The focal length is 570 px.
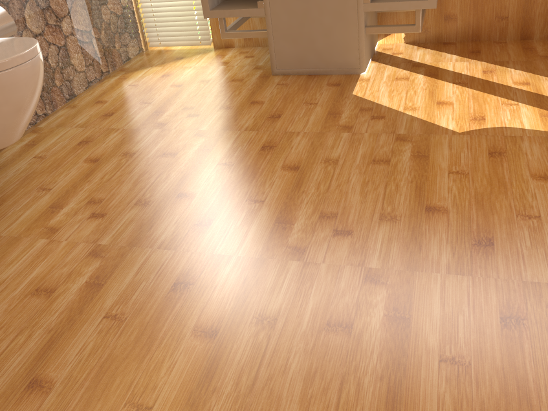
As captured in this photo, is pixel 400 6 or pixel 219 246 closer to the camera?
pixel 219 246

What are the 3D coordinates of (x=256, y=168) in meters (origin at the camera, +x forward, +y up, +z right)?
(2.09, 0.14, -0.06)

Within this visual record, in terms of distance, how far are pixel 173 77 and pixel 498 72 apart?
5.42 feet

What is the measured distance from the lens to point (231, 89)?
2.84 meters

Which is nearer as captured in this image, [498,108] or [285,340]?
[285,340]

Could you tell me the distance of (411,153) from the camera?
206 cm

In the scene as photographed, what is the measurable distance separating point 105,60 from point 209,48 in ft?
2.12

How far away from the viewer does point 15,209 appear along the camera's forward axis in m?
2.03

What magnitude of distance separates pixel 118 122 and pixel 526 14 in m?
2.12

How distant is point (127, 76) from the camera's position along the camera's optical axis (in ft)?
10.5

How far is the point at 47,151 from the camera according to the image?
2433mm

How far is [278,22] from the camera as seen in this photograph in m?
2.79

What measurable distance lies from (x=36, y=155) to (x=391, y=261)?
1619mm

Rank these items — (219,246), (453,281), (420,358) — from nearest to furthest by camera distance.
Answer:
1. (420,358)
2. (453,281)
3. (219,246)

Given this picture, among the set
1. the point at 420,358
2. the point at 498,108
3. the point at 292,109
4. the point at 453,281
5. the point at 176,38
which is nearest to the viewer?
the point at 420,358

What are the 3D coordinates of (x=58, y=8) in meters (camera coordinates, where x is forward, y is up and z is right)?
(2.78, 0.97, -1.06)

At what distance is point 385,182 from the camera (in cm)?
191

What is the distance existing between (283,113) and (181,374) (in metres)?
1.46

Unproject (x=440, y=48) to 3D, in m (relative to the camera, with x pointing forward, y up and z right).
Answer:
(3.02, 0.83, 0.88)

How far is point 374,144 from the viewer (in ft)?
7.09

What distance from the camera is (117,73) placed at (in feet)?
10.7

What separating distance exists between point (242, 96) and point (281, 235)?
3.98 ft

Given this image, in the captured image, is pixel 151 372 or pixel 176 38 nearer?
pixel 151 372
